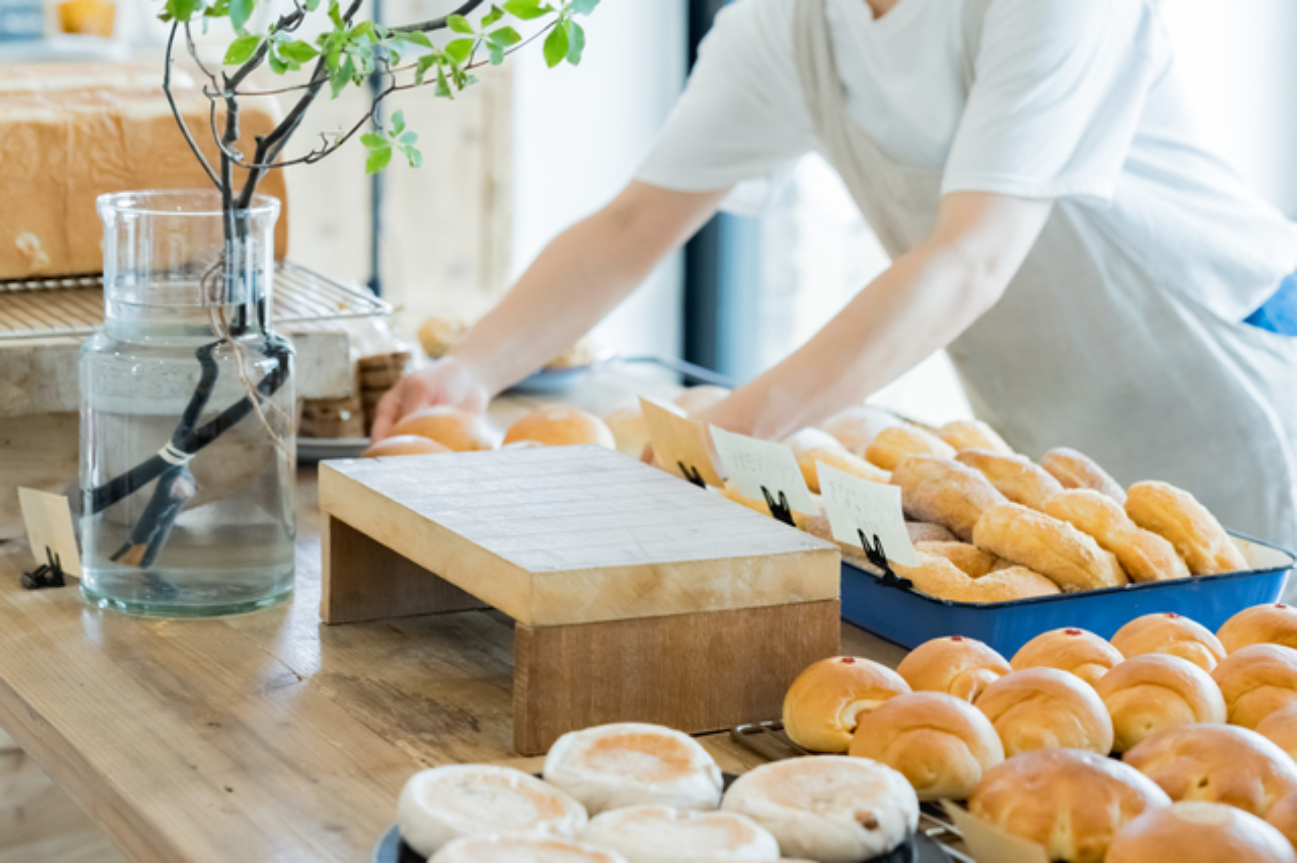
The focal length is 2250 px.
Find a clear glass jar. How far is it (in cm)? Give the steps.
Location: (187, 414)
Endpoints: (187, 191), (187, 612)
Apparent size = 612 − 191 = 421 px
Real size ≈ 27.6 cm
Distance from the camera = focal length × real size ÷ apparent size = 2250 × 27.6 ÷ 421 = 147.5 cm
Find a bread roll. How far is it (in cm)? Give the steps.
Location: (481, 807)
Endpoints: (398, 807), (582, 807)
Apparent size = 582 − 398 = 184 px
Real size ≈ 8.9 cm
Distance from the camera = focal length × real size ÷ apparent size = 2250 × 8.9 ÷ 184 = 108.8 cm
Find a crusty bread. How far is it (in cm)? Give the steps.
Location: (931, 742)
Endpoints: (856, 726), (1004, 758)
Apparent size = √((1004 − 856)² + (758 − 726)²) = 151 px
Real size ≈ 7.8 cm
Distance from the camera = focal length × real size ÷ apparent size = 2250 × 7.8 ÷ 151 = 116.2 cm
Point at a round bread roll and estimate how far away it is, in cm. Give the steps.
Location: (827, 807)
Endpoints: (726, 795), (917, 817)
Apparent size = √((917 − 726)² + (817 − 795)²) = 192 px
Real size ≈ 9.3 cm
Distance from the camera = focal length × real size ÷ apparent size = 2250 × 9.3 ÷ 192 = 109.0 cm
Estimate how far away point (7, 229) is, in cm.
186.6
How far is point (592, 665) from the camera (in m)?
1.268
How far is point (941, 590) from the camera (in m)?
1.415
